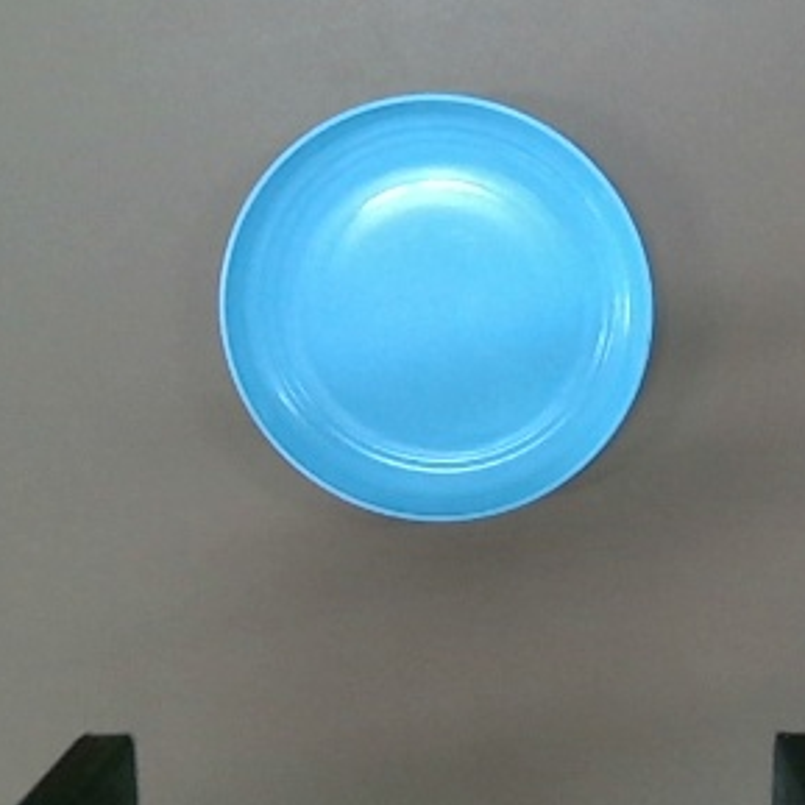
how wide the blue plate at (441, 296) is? Around 196 mm.
